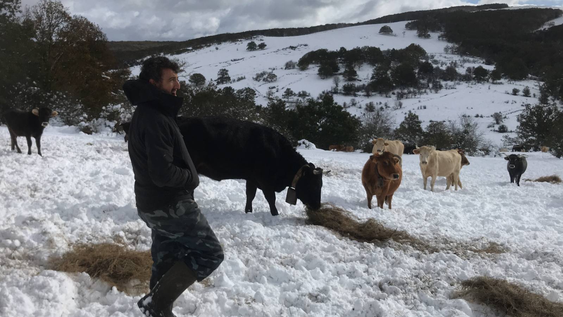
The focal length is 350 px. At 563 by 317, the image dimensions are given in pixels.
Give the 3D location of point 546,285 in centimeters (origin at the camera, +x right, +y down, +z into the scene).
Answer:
(294, 141, 388)

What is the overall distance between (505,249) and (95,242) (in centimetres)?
542

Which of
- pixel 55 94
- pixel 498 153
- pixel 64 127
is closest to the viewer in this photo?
pixel 64 127

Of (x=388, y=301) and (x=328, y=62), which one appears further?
(x=328, y=62)

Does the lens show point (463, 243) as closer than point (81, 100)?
Yes

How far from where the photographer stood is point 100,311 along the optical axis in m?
2.87

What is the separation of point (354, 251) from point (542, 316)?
1.99 metres

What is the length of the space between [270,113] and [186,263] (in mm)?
33746

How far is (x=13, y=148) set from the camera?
8.54m

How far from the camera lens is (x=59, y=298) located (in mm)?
2840

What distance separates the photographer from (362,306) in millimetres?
3320

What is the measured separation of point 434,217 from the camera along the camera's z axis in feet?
22.0

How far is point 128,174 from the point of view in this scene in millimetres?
7047

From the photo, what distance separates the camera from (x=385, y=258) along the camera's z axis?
4.40 meters

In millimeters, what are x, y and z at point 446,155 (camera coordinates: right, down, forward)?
(4943, -79, 10469)

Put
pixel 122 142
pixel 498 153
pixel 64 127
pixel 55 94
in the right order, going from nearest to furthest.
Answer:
pixel 122 142
pixel 64 127
pixel 55 94
pixel 498 153

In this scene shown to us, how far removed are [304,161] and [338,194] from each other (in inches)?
88.9

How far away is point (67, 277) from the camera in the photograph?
3109 millimetres

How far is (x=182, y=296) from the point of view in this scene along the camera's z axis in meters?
3.18

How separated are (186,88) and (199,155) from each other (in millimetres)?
23231

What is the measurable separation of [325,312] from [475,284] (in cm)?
168

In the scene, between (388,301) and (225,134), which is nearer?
(388,301)

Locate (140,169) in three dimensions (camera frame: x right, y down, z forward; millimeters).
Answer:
(-1009, 79, 2512)
